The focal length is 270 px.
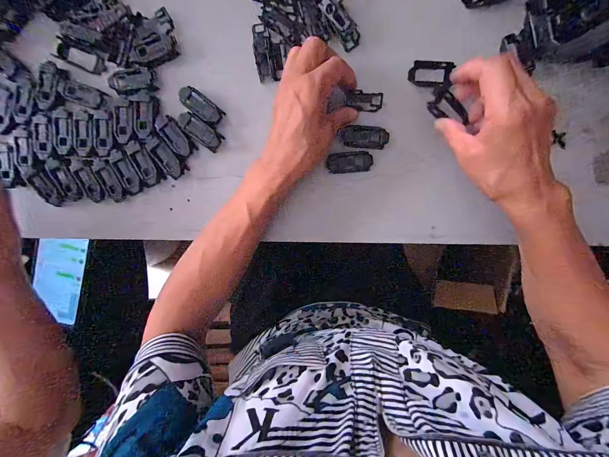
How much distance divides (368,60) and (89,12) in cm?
29.4

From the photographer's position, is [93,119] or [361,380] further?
[93,119]

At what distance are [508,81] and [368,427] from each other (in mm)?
275

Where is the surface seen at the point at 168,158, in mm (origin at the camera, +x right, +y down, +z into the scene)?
(-152, -78, 298)

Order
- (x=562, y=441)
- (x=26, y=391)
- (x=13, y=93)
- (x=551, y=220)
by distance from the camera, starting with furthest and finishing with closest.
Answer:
(x=26, y=391) > (x=13, y=93) > (x=551, y=220) > (x=562, y=441)

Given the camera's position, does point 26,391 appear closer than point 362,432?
No

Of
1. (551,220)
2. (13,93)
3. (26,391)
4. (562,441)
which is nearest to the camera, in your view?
(562,441)

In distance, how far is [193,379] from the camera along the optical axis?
235mm

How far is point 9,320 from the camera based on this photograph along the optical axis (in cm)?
30.5

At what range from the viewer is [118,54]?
0.284m

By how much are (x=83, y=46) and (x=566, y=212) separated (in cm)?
50.5

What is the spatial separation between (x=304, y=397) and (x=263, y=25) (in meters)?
0.351

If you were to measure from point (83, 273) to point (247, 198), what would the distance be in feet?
1.120

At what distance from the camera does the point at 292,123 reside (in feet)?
0.796

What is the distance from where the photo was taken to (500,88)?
20.1 cm

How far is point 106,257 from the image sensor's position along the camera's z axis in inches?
17.93

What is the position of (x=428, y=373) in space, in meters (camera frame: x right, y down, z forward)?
(0.103, 0.120, 0.221)

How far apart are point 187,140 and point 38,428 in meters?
0.417

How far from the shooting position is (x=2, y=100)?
289mm

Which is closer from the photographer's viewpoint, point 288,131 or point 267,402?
point 267,402

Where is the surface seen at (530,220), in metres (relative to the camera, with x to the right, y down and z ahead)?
(0.201, -0.007, 0.237)

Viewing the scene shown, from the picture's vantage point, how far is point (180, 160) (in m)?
0.299

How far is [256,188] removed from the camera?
0.852 feet
